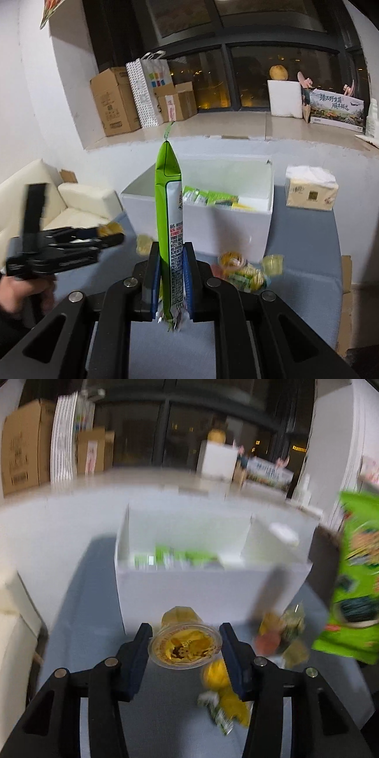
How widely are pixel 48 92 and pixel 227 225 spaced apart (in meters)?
1.20

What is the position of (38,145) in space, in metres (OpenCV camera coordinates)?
(-1.133, -0.369, 0.983)

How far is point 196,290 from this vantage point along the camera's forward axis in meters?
0.07

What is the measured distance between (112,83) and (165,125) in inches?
14.54

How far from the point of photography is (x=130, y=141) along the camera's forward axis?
2.431 ft

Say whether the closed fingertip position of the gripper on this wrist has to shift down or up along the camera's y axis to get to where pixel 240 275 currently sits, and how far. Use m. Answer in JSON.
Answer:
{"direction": "down", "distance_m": 0.085}

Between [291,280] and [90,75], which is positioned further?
[90,75]

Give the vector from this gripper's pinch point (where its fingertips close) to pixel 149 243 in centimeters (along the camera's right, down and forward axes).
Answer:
(-7.0, 6.6, 22.6)

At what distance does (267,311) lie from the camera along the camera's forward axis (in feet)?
0.17

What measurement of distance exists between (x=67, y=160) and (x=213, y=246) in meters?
1.15

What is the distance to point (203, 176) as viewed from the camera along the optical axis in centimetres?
47.8

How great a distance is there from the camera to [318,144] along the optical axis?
0.42 m

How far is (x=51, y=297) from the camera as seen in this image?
157 mm

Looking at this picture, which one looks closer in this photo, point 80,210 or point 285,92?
point 285,92

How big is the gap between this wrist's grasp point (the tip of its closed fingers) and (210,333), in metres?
0.18

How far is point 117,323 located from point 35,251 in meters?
0.17

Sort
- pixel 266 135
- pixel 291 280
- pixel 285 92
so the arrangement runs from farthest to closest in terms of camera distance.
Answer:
pixel 285 92 → pixel 266 135 → pixel 291 280

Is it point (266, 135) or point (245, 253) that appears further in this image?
point (266, 135)

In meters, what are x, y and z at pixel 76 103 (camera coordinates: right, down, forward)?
(-0.608, -0.495, 0.766)

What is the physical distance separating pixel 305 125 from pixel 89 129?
108.6cm

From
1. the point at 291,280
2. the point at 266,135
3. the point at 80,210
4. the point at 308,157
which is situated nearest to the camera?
the point at 291,280

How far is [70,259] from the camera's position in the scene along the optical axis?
0.506 ft

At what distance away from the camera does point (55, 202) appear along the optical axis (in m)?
1.06

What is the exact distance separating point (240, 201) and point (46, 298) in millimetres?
454

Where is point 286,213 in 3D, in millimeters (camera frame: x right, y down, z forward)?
(235, 54, 384)

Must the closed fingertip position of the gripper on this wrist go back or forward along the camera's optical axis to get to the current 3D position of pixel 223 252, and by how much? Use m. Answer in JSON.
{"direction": "forward", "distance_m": 0.184}

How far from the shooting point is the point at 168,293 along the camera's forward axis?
0.332 ft
